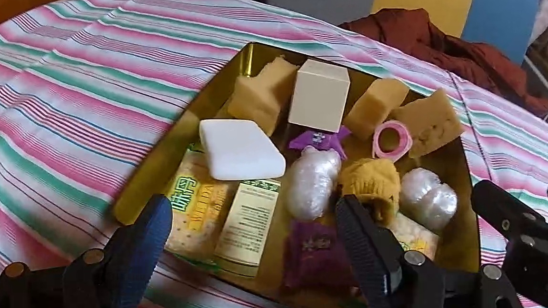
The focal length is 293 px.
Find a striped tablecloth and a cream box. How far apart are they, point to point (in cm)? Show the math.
Striped tablecloth: pixel (60, 91), depth ≈ 32.0 cm
Cream box: pixel (319, 96), depth ≈ 26.2 cm
Gap in the image plane ≈ 31.1 cm
Depth gap = 32.0 − 26.2 = 5.8 cm
Distance = √(gap in the image plane² + depth gap²) = √(31.1² + 5.8²) = 31.6 cm
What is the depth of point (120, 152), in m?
0.266
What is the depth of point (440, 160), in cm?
28.7
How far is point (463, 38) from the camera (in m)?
0.874
